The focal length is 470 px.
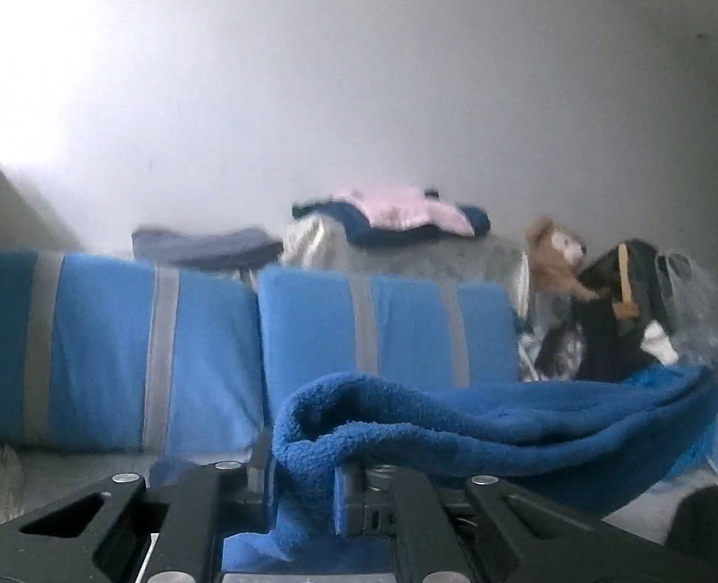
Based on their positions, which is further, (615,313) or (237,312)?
(615,313)

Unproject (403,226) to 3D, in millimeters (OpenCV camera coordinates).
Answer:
(97, -141, 999)

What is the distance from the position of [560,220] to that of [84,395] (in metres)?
1.412

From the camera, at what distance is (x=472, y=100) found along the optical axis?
1.272 meters

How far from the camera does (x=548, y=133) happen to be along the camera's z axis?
4.512 ft

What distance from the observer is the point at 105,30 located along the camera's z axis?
2.985 ft

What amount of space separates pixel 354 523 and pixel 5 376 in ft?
2.270

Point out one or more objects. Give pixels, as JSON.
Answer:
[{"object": "blue fleece garment", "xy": [497, 423]}]

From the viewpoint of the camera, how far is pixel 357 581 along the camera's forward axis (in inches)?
2.32

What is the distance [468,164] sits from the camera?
4.236 ft

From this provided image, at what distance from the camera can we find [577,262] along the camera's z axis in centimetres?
125.0

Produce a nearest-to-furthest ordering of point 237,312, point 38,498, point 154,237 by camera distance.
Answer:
point 38,498 → point 237,312 → point 154,237

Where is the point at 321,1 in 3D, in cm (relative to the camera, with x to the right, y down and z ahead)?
(-7.8, -79.6, 108.2)

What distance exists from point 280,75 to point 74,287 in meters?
0.745

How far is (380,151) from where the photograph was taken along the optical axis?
119.5cm

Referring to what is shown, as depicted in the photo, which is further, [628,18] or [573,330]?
[628,18]

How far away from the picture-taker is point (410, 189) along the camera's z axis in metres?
1.236

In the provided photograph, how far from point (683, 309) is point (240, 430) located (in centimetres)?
118.3
